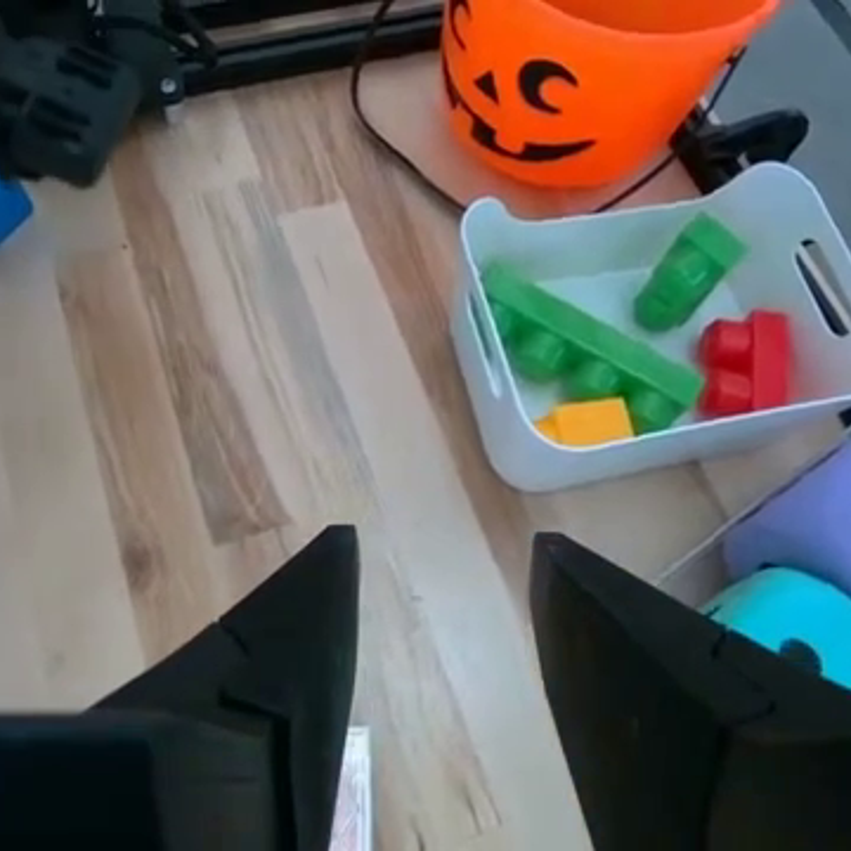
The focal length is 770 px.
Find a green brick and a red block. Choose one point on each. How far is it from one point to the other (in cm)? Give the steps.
Green brick: at (566, 346), depth ≈ 40.6 cm
Red block: at (743, 346), depth ≈ 41.5 cm
Gap across the image ≈ 9.9 cm
Depth gap = 41.5 − 40.6 = 0.9 cm
Straight-line distance = √(gap across the image² + depth gap²) = √(9.9² + 0.9²) = 9.9 cm
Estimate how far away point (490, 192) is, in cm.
48.0
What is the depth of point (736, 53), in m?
0.390
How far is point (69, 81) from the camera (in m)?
0.312
